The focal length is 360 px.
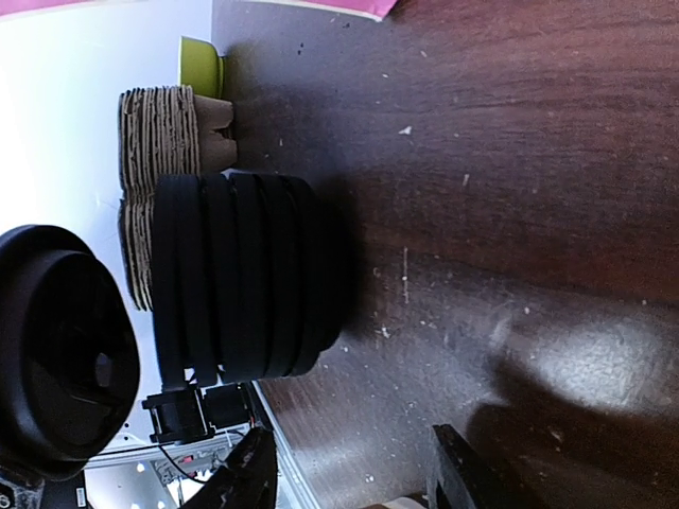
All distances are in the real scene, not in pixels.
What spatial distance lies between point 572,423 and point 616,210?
45mm

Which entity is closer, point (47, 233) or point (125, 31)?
point (47, 233)

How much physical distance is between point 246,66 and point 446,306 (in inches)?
10.55

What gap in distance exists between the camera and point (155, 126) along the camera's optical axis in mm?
269

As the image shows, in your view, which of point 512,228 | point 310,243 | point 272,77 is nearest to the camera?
point 512,228

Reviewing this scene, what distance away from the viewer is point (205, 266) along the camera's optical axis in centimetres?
10.4

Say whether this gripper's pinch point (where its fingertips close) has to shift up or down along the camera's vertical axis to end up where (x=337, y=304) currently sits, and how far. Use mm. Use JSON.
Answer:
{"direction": "up", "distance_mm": 35}

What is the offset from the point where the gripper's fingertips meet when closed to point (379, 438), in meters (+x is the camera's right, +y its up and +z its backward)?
(0.014, -0.027, -0.051)

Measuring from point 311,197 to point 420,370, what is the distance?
0.243ft

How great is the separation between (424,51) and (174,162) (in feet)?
0.857

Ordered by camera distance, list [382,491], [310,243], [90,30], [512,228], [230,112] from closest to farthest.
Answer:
[512,228]
[310,243]
[382,491]
[230,112]
[90,30]

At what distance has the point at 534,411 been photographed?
0.070 metres

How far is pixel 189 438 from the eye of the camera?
0.397 meters

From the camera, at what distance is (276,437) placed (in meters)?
0.394

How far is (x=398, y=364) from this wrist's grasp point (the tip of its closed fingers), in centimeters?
3.8

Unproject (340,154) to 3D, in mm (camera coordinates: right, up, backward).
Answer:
(-2, 39, -140)

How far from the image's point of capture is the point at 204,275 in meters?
0.103

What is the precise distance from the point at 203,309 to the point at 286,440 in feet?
0.963

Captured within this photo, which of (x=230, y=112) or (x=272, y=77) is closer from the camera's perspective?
(x=272, y=77)

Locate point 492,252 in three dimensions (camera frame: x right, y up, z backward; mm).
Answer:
(34, 0, -78)

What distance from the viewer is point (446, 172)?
8.8cm

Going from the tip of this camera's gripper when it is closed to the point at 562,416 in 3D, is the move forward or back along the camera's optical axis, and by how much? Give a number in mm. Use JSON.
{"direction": "back", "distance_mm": 29}

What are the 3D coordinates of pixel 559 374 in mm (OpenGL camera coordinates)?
(45, -26, -64)

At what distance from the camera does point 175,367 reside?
10.2 centimetres

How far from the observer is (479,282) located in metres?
0.083

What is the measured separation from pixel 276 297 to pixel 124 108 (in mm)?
261
